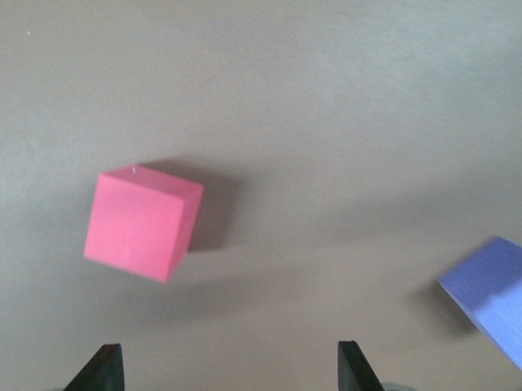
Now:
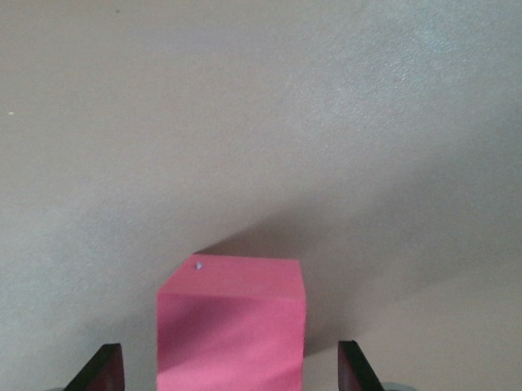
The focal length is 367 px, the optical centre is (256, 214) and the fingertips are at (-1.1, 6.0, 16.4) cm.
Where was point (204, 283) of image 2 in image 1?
[132, 179]
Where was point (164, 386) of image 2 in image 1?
[91, 232]
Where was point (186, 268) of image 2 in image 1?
[125, 170]
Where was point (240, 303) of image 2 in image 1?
[150, 194]
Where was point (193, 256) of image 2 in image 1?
[134, 165]
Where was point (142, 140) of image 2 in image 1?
[117, 77]
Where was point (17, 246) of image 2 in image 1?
[15, 128]
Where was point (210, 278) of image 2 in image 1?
[138, 177]
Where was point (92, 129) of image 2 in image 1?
[84, 60]
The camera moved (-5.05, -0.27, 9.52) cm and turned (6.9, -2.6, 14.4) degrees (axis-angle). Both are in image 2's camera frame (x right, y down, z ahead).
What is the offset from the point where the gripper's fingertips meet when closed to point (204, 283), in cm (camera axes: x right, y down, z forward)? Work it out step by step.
Match in image 1: (132, 179)
Lens distortion: small
With the camera's turn undone = (132, 179) rotated by (-6.9, 2.6, -14.4) degrees = (151, 252)
Parallax in x = 151 - 204 = -53 px
Pixels from centre = 151 - 256 = -105 px
Depth = (focal length * move right - pixels from centre * move ahead) / parallax = (367 * (-5.05) - (-105) * 9.52) / (-53) = (-1853.35 - (-999.6)) / (-53) = -853.75 / (-53) = 16.1 cm
Right of the camera = (x - centre x) * depth / focal length = (204 - 256) * 16.1 / 367 = -2.3 cm
Down from the camera = (y - centre y) * depth / focal length = (283 - 214) * 16.1 / 367 = 3.0 cm
Offset = (right, down, depth) - fingertips = (-2.3, 3.0, 16.1) - (-1.1, 6.0, 16.4) = (-1.2, -3.0, -0.3) cm
Between the fingers? no
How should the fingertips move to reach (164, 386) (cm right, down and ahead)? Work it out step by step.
Match in image 1: (91, 232)
Lens distortion: small
With the camera's turn undone = (91, 232) rotated by (-6.9, 2.6, -14.4) degrees = (123, 314)
Parallax in y = 314 - 386 = -72 px
Pixels from centre = 314 - 214 = 100 px
Depth = (focal length * move down - pixels from centre * move ahead) / parallax = (367 * (-0.27) - 100 * 9.52) / (-72) = (-99.09 - 952) / (-72) = -1051.09 / (-72) = 14.6 cm
Right of the camera = (x - centre x) * depth / focal length = (164 - 256) * 14.6 / 367 = -3.7 cm
Down from the camera = (y - centre y) * depth / focal length = (386 - 214) * 14.6 / 367 = 6.8 cm
Offset = (right, down, depth) - fingertips = (-3.7, 6.8, 14.6) - (-1.1, 6.0, 16.4) = (-2.6, 0.8, -1.8) cm
Between the fingers? maybe
